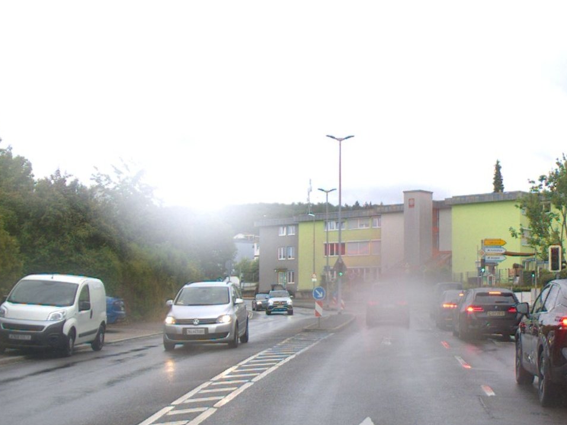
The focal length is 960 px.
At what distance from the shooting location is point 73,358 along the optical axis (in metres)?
20.7

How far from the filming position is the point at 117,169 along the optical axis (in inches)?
2973

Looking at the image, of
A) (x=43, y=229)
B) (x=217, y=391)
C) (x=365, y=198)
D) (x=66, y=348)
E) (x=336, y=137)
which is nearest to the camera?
(x=217, y=391)

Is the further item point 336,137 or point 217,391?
point 336,137

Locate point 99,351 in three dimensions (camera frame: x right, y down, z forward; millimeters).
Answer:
(-4412, 3212, 23321)

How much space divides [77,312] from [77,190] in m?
15.9

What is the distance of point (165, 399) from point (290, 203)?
20.7 meters

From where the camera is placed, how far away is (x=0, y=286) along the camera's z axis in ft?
88.3

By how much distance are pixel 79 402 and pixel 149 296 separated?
30093mm

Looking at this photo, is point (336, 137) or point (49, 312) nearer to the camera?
point (49, 312)

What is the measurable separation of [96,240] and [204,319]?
14.9m

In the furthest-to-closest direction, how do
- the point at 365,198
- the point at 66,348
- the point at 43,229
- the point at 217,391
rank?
the point at 43,229
the point at 365,198
the point at 66,348
the point at 217,391

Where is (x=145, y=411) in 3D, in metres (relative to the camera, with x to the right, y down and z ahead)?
(-1.56, 2.15, 10.91)

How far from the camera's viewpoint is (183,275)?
4965 centimetres

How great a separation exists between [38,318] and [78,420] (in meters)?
10.9

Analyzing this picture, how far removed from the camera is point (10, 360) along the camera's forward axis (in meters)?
19.9

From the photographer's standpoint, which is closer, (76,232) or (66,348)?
(66,348)

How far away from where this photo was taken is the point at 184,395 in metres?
12.5

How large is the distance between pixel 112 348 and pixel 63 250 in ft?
34.4

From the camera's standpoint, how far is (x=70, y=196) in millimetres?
36333

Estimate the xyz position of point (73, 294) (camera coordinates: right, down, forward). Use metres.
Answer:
(-4.92, 1.84, 22.84)

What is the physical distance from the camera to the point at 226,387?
44.1 ft

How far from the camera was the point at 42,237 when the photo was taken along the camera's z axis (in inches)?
1364
